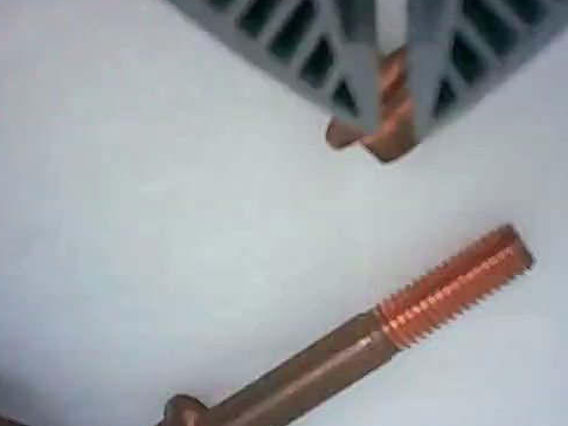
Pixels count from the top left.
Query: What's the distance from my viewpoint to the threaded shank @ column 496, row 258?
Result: 5.4cm
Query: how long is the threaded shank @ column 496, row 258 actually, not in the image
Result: 1.6cm
